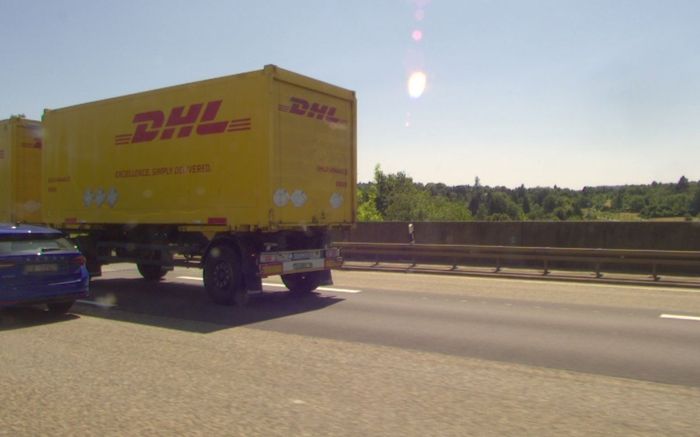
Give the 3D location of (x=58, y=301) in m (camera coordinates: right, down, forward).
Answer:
(-4.27, 1.18, 8.71)

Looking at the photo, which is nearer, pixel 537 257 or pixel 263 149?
pixel 263 149

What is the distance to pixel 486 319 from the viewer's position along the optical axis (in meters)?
8.61

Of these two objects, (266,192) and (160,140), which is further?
(160,140)

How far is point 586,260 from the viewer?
13.8m

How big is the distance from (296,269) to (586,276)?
25.4 feet

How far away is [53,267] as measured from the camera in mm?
8482

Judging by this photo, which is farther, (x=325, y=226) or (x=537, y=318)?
(x=325, y=226)

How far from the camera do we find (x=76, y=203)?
43.6ft

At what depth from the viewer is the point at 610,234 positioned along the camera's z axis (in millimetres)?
14552

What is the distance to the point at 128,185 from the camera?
1212 cm

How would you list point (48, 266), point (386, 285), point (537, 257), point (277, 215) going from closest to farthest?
point (48, 266) < point (277, 215) < point (386, 285) < point (537, 257)

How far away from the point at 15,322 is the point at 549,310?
8373mm

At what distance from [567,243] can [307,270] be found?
8.12 m

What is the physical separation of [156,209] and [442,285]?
6411 millimetres

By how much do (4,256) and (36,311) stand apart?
5.88 feet

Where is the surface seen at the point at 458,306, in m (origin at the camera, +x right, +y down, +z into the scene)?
(1.94, 1.52, 10.04)

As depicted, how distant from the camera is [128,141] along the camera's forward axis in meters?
12.1

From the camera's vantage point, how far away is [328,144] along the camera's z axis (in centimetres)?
1084

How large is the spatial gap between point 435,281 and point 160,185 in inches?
268

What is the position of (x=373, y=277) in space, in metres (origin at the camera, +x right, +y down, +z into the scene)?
(0.63, 1.52, 15.13)

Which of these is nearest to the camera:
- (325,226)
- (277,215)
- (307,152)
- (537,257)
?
(277,215)

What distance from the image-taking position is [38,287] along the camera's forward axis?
8.39 meters
